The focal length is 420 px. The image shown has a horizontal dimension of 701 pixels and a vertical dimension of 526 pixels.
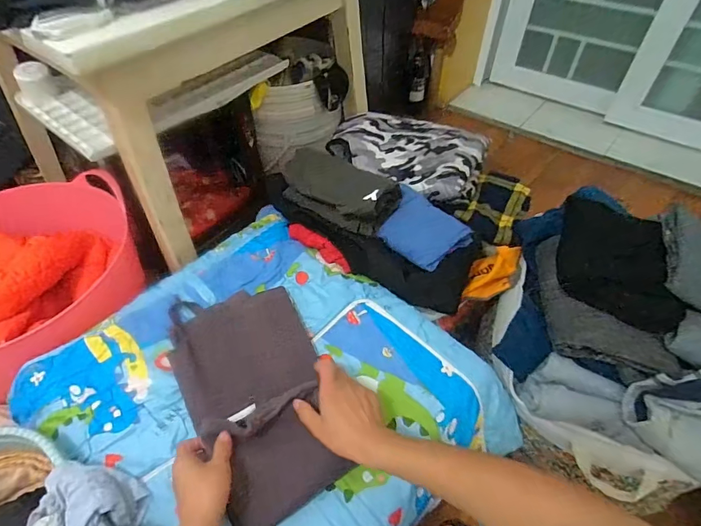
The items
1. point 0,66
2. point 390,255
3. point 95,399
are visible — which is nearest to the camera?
point 95,399

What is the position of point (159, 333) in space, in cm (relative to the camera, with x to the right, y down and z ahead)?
(-30.5, 11.1, 63.9)

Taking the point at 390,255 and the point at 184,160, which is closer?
the point at 390,255

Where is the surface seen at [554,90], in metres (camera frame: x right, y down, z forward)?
(0.759, -0.648, 1.656)

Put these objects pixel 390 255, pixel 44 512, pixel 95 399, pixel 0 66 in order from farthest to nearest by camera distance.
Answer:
pixel 0 66
pixel 390 255
pixel 95 399
pixel 44 512

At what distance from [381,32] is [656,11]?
2.639ft

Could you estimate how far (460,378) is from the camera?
62.1 centimetres

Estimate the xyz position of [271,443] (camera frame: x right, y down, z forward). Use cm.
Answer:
(-10.1, 22.7, 52.0)

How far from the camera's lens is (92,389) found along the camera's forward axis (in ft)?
1.889

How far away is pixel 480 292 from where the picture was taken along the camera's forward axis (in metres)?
0.837

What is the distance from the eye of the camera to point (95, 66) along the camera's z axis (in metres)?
0.535

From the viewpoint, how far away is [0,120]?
38.52 inches

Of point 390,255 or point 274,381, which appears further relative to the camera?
point 390,255

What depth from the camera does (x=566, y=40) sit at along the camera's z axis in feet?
5.166

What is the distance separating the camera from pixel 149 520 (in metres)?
0.489

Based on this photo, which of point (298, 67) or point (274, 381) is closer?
point (274, 381)

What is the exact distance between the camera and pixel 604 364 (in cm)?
63.2

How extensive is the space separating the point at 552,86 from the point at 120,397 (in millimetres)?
1741

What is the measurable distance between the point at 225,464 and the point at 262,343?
7.64 inches

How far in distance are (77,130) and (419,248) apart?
659 millimetres

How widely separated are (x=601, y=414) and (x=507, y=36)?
1.503 m

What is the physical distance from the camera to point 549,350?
66.1 cm

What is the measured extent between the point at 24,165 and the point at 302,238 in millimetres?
873
